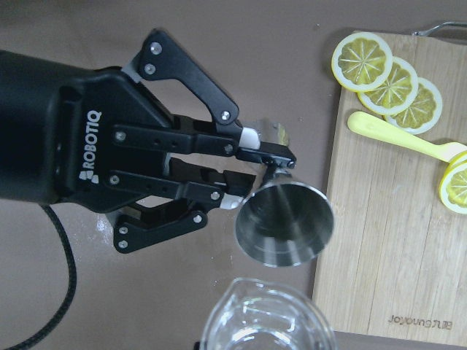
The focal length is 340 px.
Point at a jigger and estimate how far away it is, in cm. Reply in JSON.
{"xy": [284, 224], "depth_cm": 18.5}
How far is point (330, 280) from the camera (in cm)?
38.0
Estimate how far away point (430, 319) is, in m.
0.378
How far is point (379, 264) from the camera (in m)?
0.373
